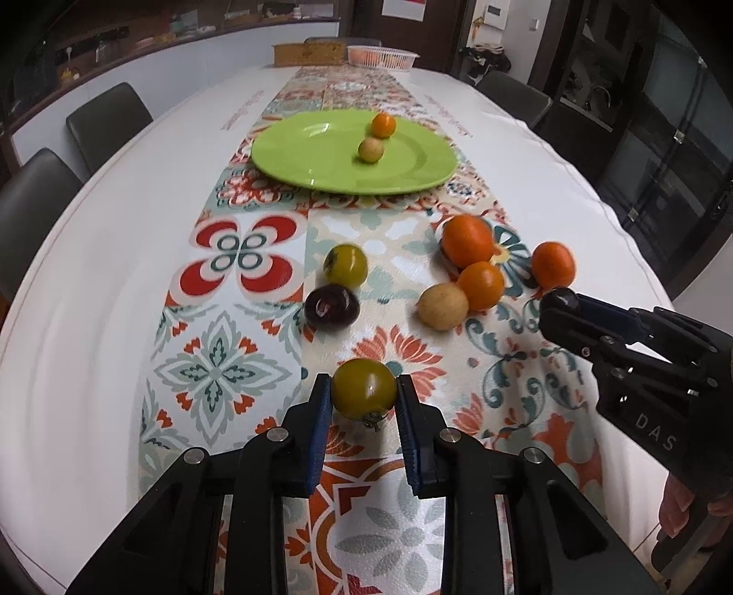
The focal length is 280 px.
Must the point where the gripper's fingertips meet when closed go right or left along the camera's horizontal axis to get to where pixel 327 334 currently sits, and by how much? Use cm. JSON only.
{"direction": "left", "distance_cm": 2.0}

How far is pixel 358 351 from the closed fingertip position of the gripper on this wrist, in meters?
0.027

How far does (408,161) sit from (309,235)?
15.3 centimetres

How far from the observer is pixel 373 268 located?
0.615 feet

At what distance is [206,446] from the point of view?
116 mm

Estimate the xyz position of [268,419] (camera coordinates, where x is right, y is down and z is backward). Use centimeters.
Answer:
(-4.8, 5.5, -12.9)

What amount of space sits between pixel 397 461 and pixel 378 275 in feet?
0.376

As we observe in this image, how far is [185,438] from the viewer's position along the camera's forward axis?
0.116 meters

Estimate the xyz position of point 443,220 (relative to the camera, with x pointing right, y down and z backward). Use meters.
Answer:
(0.068, -0.077, -0.225)

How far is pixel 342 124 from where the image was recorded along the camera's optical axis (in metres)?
0.304

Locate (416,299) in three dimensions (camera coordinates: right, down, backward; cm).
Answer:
(3.4, -0.7, -17.7)

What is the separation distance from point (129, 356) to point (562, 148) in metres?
2.561

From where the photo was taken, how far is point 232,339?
0.150 m

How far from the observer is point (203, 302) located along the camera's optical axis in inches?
6.36

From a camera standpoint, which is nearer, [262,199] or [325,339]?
[325,339]

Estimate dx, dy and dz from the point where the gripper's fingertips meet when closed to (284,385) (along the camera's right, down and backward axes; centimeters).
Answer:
(-4.1, 0.4, -0.9)

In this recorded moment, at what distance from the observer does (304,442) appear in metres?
0.074

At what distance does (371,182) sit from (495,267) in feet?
0.417

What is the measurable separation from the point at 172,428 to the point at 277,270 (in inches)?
4.71

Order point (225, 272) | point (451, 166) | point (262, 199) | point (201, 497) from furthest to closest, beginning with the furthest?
point (451, 166) → point (262, 199) → point (225, 272) → point (201, 497)

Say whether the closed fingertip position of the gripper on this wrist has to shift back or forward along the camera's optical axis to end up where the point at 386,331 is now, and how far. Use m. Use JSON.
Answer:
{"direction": "forward", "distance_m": 0.032}

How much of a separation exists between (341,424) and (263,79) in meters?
0.858

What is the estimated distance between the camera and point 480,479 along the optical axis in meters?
0.055

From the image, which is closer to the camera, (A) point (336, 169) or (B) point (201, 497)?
(B) point (201, 497)

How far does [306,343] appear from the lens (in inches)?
6.06

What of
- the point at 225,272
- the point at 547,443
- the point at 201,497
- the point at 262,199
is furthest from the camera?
the point at 262,199

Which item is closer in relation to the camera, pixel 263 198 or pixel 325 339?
pixel 325 339
